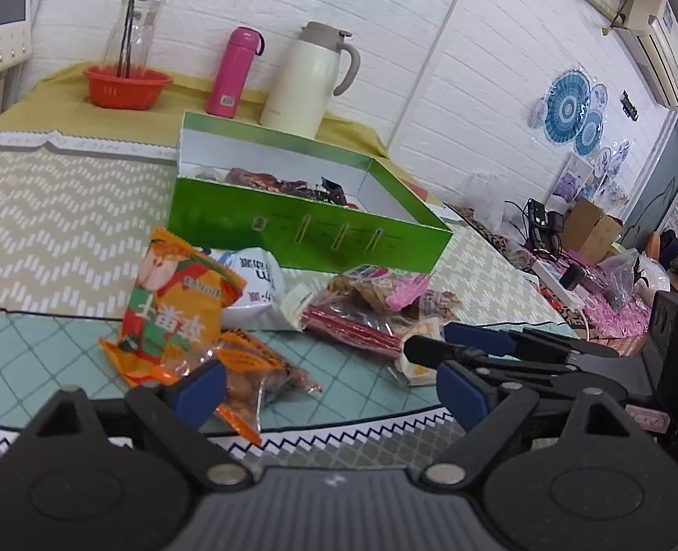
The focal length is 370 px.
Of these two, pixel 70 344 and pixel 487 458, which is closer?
pixel 487 458

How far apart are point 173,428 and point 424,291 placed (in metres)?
0.241

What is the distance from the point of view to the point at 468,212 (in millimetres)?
1153

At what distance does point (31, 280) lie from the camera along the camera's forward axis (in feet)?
0.638

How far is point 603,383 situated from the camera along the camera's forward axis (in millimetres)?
169

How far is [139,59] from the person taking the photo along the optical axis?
53.4 cm

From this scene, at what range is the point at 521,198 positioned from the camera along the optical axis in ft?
4.041

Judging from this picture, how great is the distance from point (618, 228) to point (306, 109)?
1.556 m

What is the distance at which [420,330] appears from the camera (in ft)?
0.937

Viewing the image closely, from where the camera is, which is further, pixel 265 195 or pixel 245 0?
pixel 245 0

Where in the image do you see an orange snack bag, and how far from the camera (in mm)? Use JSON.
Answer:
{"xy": [176, 313], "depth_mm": 199}

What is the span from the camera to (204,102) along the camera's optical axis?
72.2cm

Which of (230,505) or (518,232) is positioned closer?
(230,505)

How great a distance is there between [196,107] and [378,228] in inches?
23.00

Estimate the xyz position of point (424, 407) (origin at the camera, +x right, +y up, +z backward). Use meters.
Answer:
(0.062, -0.096, -0.257)

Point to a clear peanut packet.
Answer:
[259, 368]

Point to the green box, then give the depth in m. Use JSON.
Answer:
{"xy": [306, 222], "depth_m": 0.311}

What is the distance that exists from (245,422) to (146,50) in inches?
26.86

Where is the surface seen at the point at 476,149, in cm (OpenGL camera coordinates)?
(44.8, 41.0, -111.0)

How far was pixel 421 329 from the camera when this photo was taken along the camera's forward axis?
0.945 feet
